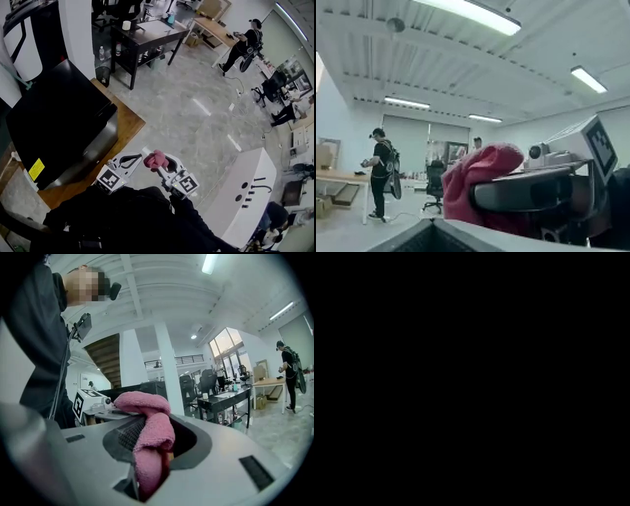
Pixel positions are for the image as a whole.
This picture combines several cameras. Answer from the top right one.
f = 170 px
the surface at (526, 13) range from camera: 1.94 m
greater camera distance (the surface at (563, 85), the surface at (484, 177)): the surface at (563, 85)
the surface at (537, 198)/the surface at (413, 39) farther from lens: the surface at (413, 39)
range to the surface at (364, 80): 3.41 m
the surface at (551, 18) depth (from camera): 1.98 m
